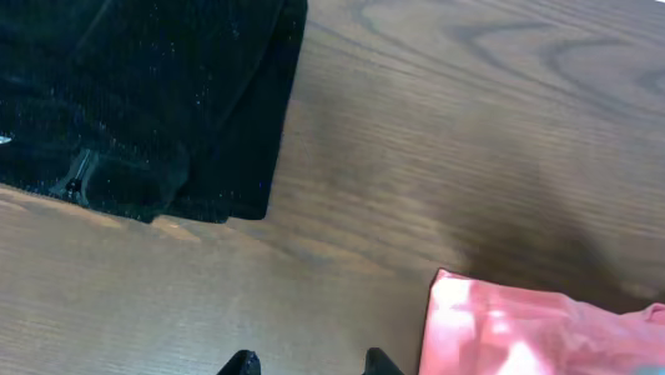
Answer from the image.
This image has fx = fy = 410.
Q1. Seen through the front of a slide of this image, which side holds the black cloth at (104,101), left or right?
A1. Left.

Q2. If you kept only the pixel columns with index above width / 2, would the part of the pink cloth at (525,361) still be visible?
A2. Yes.

